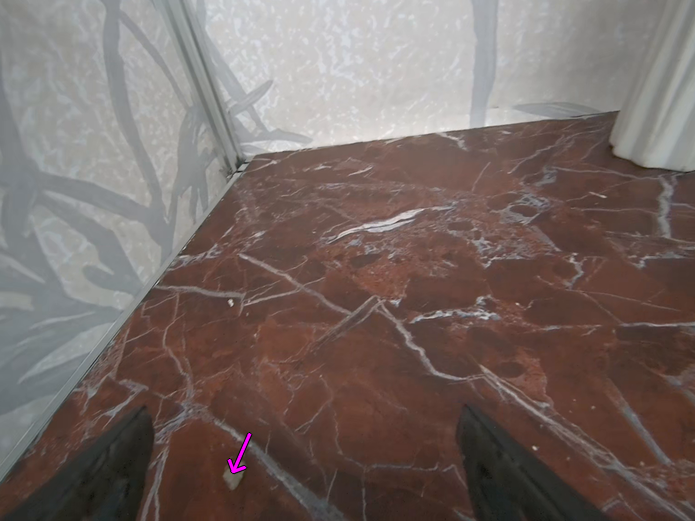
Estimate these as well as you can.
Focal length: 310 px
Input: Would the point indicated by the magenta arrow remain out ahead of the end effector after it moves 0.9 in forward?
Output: Yes.
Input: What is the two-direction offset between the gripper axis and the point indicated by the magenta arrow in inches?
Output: Left by 1.5 in, down by 3.6 in.
